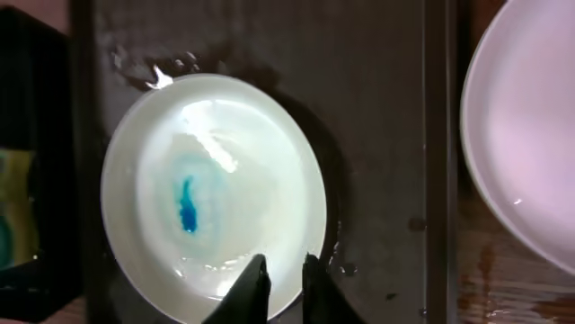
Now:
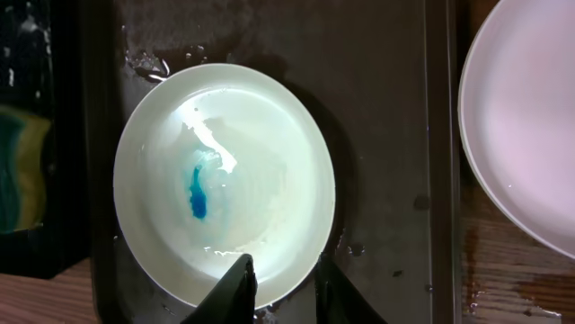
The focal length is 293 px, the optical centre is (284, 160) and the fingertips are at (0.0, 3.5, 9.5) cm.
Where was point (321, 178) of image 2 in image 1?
[312, 194]
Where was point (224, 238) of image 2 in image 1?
[214, 253]
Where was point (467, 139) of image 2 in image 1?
[470, 151]
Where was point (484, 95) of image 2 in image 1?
[489, 105]
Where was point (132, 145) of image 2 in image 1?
[120, 157]
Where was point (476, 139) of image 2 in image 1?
[481, 149]
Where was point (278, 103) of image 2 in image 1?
[269, 115]
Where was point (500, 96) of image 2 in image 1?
[506, 107]
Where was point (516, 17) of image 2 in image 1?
[522, 24]
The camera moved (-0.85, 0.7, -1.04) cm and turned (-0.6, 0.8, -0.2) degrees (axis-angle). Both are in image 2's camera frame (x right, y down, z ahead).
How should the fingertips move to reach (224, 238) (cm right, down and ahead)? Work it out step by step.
Same point in image 1: (214, 253)
Lens distortion: small
With the camera's turn undone = (214, 253) rotated by (0.6, -0.8, 0.2) degrees = (210, 250)
Parallax in x = 210 − 224 = -14 px
Pixels from centre = 210 − 284 = -74 px
Depth = (focal length × move right − pixels from centre × move ahead) / parallax = (293 × (-0.85) − (-74) × (-1.04)) / (-14) = (-249.05 − 76.96) / (-14) = -326.01 / (-14) = 23.3 cm
Right of the camera = (x − centre x) × depth / focal length = (224 − 284) × 23.3 / 293 = -4.8 cm
Down from the camera = (y − centre y) × depth / focal length = (238 − 160) × 23.3 / 293 = 6.2 cm
From the fingertips = (right, down, depth) − fingertips = (-4.8, 6.2, 23.3) − (0.0, 3.5, 9.5) = (-4.8, 2.7, 13.8) cm
If I closed now, would that point be between the fingertips? no
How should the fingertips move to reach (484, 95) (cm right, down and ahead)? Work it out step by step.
Same point in image 1: (489, 105)
Lens distortion: small
With the camera's turn undone = (489, 105) rotated by (0.6, -0.8, 0.2) degrees = (484, 103)
Parallax in y = 103 − 95 = 8 px, too small to triangulate
Estimated depth ≈ 17.5 cm
Right of the camera ≈ 12.1 cm
Down from the camera ≈ -3.9 cm
From the fingertips = (right, down, depth) − fingertips = (12.1, -3.9, 17.5) − (0.0, 3.5, 9.5) = (12.1, -7.4, 8.0) cm
If I closed now, would that point be between the fingertips? no
